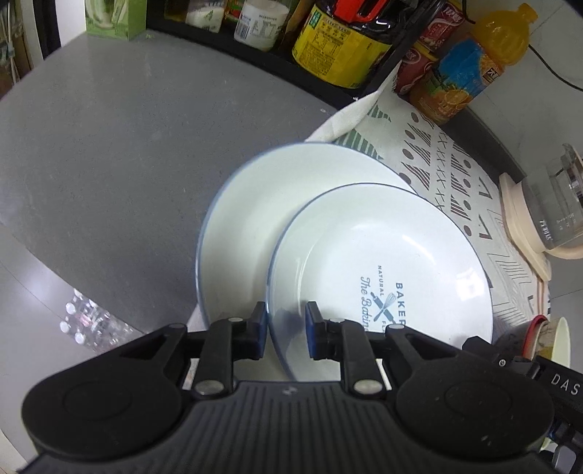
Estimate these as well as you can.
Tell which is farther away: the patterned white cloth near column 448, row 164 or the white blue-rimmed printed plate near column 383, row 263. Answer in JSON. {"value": "patterned white cloth"}
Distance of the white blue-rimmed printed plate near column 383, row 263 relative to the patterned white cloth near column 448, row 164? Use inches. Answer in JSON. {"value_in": 10.1}
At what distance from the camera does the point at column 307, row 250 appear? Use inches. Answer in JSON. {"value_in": 6.8}
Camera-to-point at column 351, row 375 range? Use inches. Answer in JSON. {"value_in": 2.6}
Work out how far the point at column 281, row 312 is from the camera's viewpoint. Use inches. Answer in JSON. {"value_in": 5.8}
